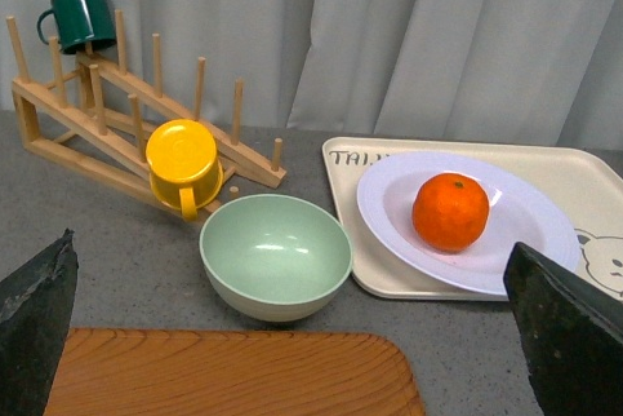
Q1. Give me the side offset to the orange, measured from the fingertips.
A1. 196 mm right.

Q2. what's the forward distance to the orange from the fingertips along the approach axis
A2. 331 mm.

